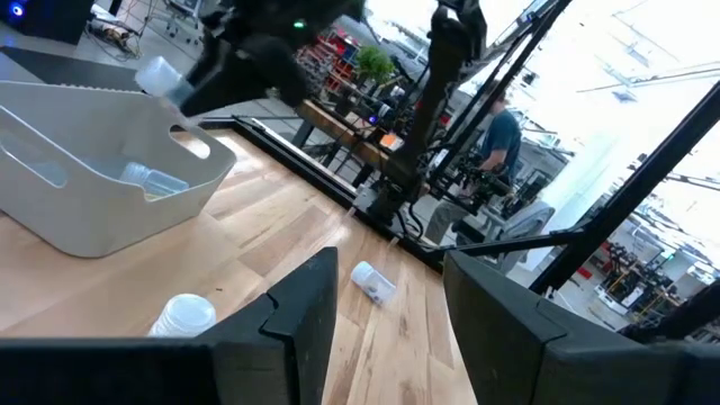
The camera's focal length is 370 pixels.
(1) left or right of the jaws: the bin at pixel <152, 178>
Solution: left
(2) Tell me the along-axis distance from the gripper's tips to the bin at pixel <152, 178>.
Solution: approx. 288 mm
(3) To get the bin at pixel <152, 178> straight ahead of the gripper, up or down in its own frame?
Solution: down
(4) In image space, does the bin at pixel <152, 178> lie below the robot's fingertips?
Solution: no
